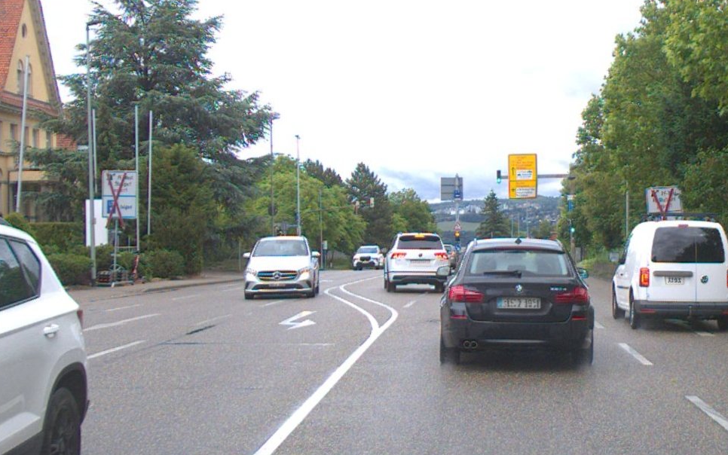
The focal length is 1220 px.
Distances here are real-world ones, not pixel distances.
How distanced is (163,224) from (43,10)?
24491 millimetres

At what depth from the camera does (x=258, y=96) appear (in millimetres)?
71197

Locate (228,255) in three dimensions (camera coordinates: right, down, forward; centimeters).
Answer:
(-782, 157, 7272)

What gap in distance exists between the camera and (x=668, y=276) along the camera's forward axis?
19240mm

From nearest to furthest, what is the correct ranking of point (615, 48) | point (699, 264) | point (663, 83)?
point (699, 264)
point (663, 83)
point (615, 48)

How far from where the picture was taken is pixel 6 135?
69.9 meters

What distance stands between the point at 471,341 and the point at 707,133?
23293 millimetres

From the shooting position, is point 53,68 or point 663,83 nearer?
point 663,83

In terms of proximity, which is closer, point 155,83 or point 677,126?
point 677,126

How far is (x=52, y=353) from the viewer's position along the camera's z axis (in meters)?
6.78

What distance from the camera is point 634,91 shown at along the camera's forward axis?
43969 millimetres

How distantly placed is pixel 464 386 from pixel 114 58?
189 feet

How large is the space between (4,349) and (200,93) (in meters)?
60.6

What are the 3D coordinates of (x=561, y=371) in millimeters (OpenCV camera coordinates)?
(2249, 1576, 13789)

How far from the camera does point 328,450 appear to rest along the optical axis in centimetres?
887

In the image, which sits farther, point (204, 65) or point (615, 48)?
point (204, 65)

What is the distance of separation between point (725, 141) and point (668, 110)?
274cm

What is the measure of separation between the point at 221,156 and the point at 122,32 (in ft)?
26.7

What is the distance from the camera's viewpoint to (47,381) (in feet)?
22.0

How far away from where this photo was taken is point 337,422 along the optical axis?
1025 centimetres

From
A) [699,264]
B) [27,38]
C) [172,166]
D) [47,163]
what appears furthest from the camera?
[27,38]

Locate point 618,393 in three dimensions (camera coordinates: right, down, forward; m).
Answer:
(2.50, 1.56, 11.82)

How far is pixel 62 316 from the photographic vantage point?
7065 millimetres
